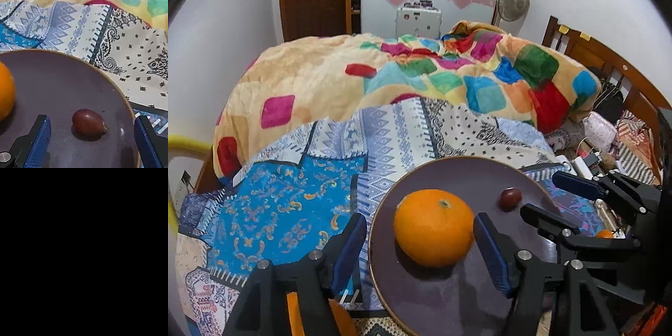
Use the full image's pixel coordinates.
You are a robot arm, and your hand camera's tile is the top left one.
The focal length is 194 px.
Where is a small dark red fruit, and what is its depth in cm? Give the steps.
Pixel: (89, 121)
Edge pixels: (73, 115), (106, 132)
Size in pixels = sqrt((106 - 73)^2 + (132 - 115)^2) = 37 px
Real size: about 3.0 cm
Distance from the camera = focal length * real size / size in pixels = 194 * 3.0 / 37 = 15.7 cm
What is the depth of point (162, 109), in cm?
17.3
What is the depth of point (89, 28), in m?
0.316
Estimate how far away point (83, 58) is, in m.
0.296
